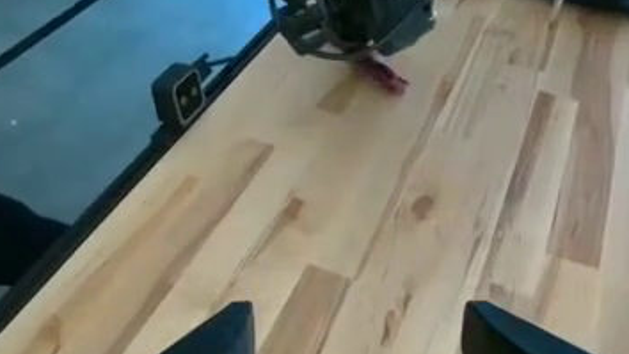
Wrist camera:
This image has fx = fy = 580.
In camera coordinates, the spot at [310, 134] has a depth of 58.9 centimetres.
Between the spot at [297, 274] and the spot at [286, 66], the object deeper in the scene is the spot at [286, 66].
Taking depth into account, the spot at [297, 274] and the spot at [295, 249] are 2.6 centimetres apart.
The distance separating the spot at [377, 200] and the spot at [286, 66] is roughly 23.0 centimetres.
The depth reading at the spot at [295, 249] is 48.1 centimetres.
